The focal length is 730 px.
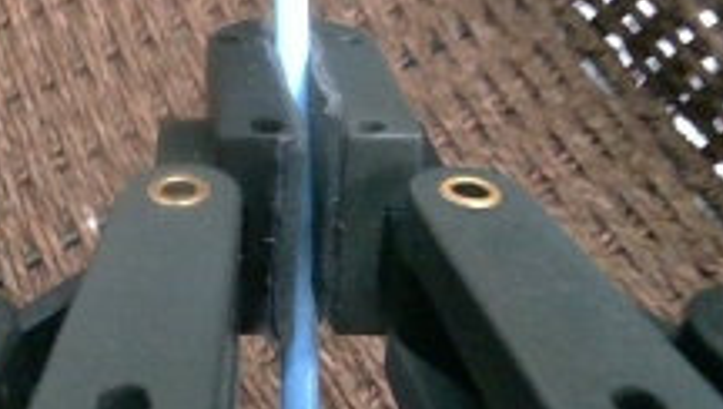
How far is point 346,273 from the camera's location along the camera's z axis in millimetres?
93

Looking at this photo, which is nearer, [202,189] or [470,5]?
[202,189]

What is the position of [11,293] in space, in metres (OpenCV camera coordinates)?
(-0.092, 0.024, 0.182)

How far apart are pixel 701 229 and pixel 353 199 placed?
0.599 ft

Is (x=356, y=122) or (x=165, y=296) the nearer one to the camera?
(x=165, y=296)

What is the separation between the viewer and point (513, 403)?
6.2 centimetres

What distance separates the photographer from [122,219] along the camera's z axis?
0.072 m

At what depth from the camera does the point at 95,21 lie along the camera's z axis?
0.214m

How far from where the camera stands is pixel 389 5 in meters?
0.242

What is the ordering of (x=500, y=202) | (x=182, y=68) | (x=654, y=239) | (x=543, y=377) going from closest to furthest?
(x=543, y=377) → (x=500, y=202) → (x=182, y=68) → (x=654, y=239)

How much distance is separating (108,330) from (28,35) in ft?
0.588

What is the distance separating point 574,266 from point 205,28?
0.175 m

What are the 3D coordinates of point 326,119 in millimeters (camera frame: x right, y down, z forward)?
(-5, -11, 94)

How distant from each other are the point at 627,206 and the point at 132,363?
0.676 feet

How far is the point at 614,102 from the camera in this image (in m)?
0.250

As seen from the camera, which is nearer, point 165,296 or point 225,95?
point 165,296

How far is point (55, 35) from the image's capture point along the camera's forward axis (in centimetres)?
20.9

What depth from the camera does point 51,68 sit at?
20.5 centimetres

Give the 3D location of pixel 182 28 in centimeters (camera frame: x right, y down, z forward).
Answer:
(-5.7, -5.6, 22.1)

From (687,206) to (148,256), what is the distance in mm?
211

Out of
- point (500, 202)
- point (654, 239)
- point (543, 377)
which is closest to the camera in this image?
point (543, 377)

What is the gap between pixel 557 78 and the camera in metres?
0.248

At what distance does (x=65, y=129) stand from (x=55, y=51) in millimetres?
27
